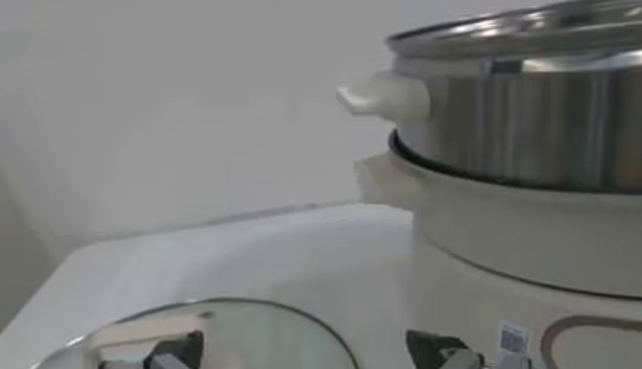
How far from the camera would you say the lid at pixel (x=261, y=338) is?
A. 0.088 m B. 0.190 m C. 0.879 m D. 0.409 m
D.
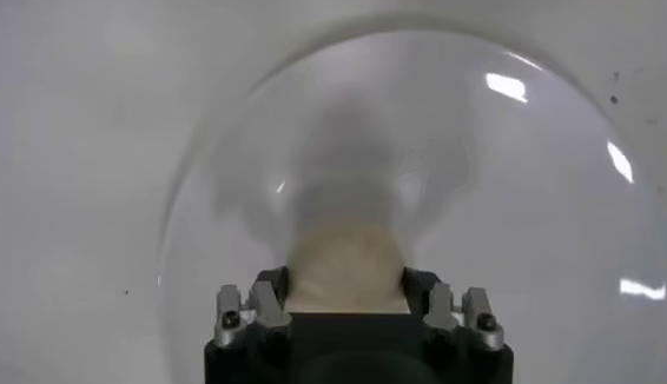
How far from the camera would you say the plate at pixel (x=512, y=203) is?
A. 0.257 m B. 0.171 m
A.
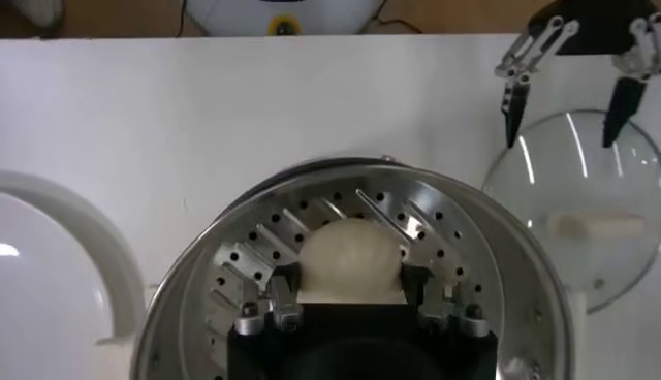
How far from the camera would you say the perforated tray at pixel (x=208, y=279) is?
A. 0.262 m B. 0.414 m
A.
